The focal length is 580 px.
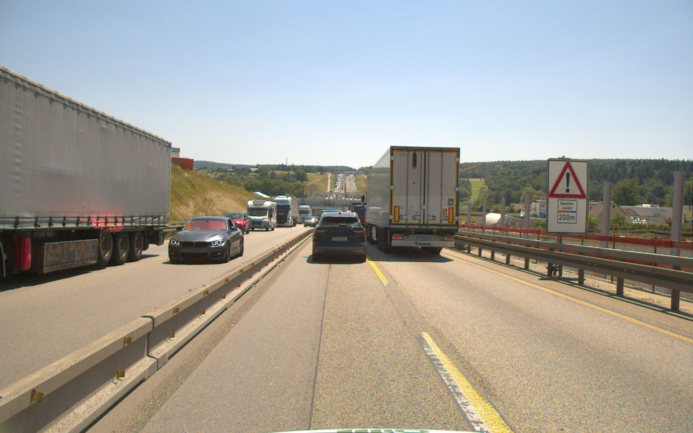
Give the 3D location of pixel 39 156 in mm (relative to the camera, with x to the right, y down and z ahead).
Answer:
(-6380, -1095, 11904)

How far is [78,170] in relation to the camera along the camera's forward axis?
13.7m

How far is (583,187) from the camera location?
16.3 metres

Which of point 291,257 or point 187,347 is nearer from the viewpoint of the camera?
point 187,347

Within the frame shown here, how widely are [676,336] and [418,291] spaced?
512 centimetres

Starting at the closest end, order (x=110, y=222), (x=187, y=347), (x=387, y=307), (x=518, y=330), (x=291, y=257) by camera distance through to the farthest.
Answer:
(x=187, y=347), (x=518, y=330), (x=387, y=307), (x=110, y=222), (x=291, y=257)

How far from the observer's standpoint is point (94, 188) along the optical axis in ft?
47.8

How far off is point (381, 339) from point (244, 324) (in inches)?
79.9

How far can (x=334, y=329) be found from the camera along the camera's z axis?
7846 millimetres

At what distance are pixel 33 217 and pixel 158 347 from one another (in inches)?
289

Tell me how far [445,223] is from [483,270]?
4.47m

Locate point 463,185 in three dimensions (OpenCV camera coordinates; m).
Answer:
(4.11, -0.96, 21.51)

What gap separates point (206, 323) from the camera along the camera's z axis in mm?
7662

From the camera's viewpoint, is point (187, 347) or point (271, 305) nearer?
point (187, 347)

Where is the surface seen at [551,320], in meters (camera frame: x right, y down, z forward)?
(2.99, 1.53, 8.73)

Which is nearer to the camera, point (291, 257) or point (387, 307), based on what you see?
point (387, 307)

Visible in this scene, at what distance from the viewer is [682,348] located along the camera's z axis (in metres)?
6.95

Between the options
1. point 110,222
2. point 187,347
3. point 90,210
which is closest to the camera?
point 187,347

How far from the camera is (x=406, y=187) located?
69.8 ft

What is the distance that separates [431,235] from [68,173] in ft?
41.4

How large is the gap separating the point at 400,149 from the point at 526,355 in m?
15.2

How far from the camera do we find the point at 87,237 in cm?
1571

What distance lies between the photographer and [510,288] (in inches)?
497
